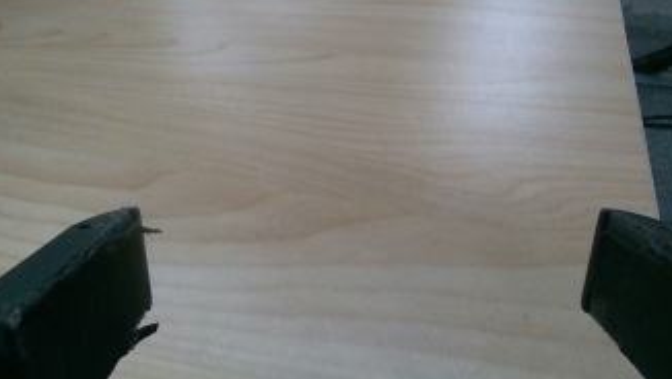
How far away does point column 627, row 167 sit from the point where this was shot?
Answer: 18.2 centimetres
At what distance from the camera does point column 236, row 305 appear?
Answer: 15.7 centimetres
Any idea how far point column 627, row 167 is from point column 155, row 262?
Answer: 19.1 centimetres
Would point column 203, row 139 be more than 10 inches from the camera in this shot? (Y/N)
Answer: N
